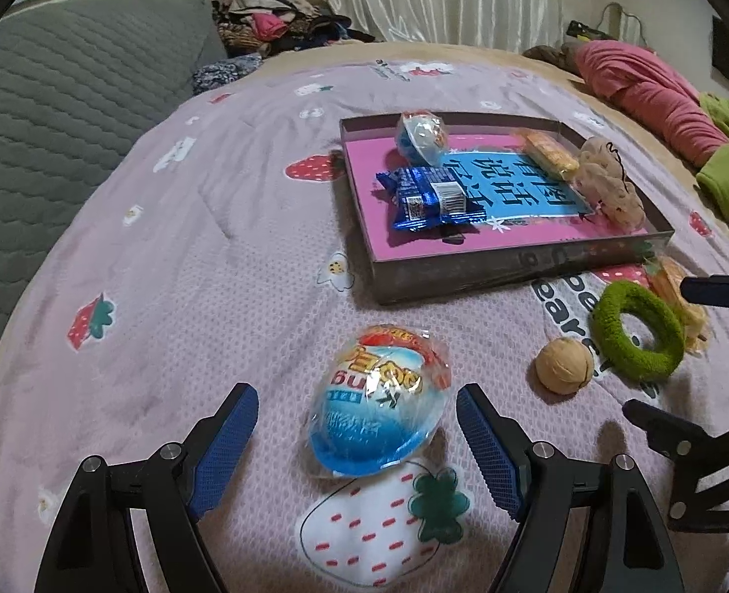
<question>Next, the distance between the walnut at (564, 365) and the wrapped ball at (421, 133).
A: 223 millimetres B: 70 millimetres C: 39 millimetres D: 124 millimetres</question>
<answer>A</answer>
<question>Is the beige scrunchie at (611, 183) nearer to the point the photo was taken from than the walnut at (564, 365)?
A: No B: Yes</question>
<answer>A</answer>
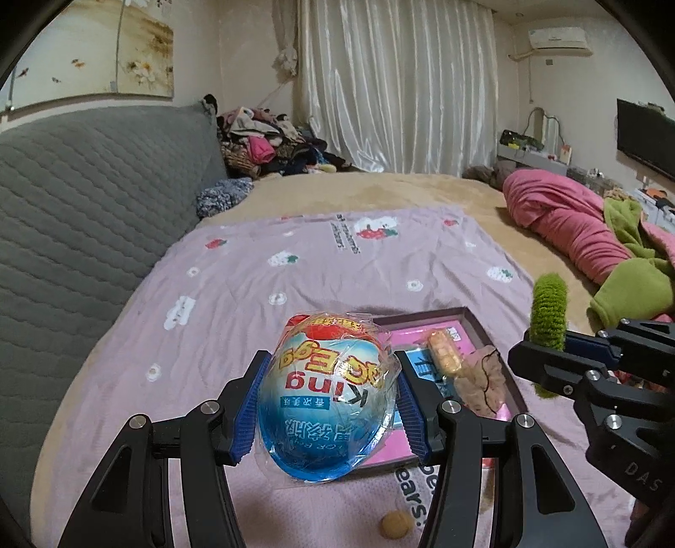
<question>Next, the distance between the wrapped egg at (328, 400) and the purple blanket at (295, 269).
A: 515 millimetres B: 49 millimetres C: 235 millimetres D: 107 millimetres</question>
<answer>A</answer>
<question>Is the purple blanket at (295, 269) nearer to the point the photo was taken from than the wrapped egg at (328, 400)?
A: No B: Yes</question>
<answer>A</answer>
